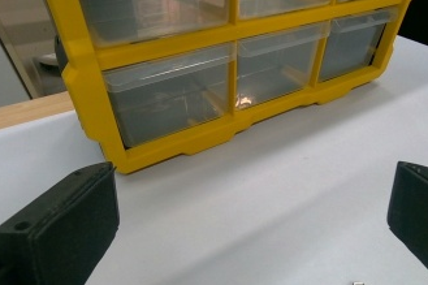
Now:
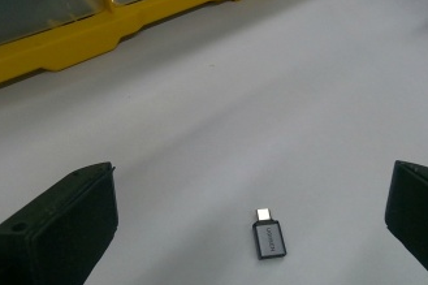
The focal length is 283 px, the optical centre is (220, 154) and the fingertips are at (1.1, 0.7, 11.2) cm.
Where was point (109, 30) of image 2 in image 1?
[229, 128]
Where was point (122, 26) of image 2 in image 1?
[239, 125]
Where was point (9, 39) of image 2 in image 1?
[166, 133]
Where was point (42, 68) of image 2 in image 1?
[182, 153]
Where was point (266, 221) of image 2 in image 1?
out of view
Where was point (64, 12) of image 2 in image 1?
[201, 115]
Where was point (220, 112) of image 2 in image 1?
[315, 197]
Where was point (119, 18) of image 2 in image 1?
[237, 121]
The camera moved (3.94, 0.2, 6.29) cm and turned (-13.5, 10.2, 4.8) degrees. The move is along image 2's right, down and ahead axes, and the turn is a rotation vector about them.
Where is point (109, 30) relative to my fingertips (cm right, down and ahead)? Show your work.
Match in image 1: (229, 128)
Lens distortion: small
With the camera's turn undone = (229, 128) rotated by (13.5, -10.2, -4.8) degrees = (172, 59)
Parallax in x = 172 − 109 = 63 px
Pixels from centre = 172 − 220 = -48 px
Depth = (focal length × move right − pixels from centre × move ahead) / parallax = (283 × 3.94 − (-48) × 6.29) / 63 = (1115.02 − (-301.92)) / 63 = 1416.94 / 63 = 22.5 cm
Right of the camera = (x − centre x) × depth / focal length = (109 − 220) × 22.5 / 283 = -8.8 cm
Down from the camera = (y − centre y) × depth / focal length = (30 − 154) × 22.5 / 283 = -9.9 cm
Offset = (right, down, depth) − fingertips = (-8.8, -9.9, 22.5) − (1.1, 0.7, 11.2) = (-9.9, -10.6, 11.3) cm
Between the fingers? no
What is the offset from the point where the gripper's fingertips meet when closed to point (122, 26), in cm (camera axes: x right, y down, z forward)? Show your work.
Match in image 1: (239, 125)
Lens distortion: small
With the camera's turn undone = (239, 125) rotated by (13.5, -10.2, -4.8) degrees = (182, 55)
Parallax in x = 182 − 122 = 60 px
Pixels from centre = 182 − 220 = -38 px
Depth = (focal length × move right − pixels from centre × move ahead) / parallax = (283 × 3.94 − (-38) × 6.29) / 60 = (1115.02 − (-239.02)) / 60 = 1354.04 / 60 = 22.6 cm
Right of the camera = (x − centre x) × depth / focal length = (122 − 220) × 22.6 / 283 = -7.8 cm
Down from the camera = (y − centre y) × depth / focal length = (26 − 154) × 22.6 / 283 = -10.2 cm
Offset = (right, down, depth) − fingertips = (-7.8, -10.2, 22.6) − (1.1, 0.7, 11.2) = (-8.9, -10.9, 11.4) cm
Between the fingers? no
